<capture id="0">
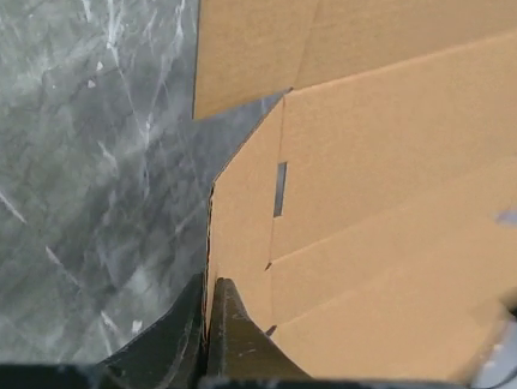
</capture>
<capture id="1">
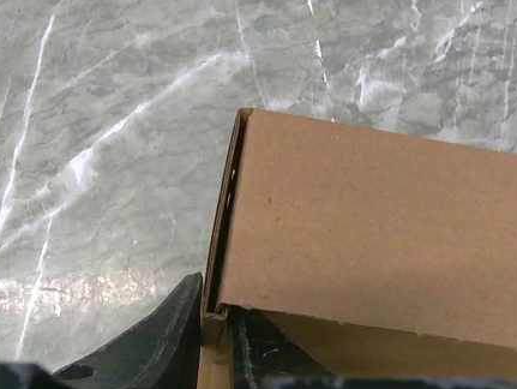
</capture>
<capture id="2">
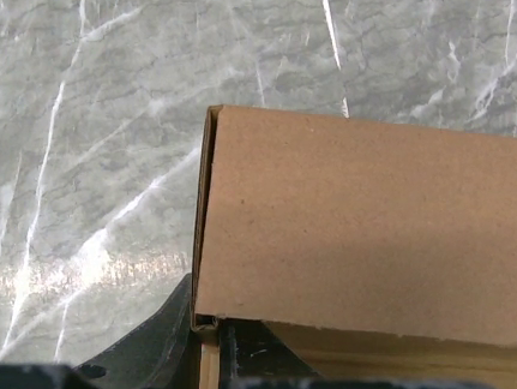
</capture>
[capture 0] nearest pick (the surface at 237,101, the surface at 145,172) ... surface at 237,101
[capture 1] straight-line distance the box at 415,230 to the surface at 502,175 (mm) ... 26
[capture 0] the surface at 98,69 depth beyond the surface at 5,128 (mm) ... 36
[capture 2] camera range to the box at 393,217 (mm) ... 101
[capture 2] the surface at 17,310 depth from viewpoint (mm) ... 178
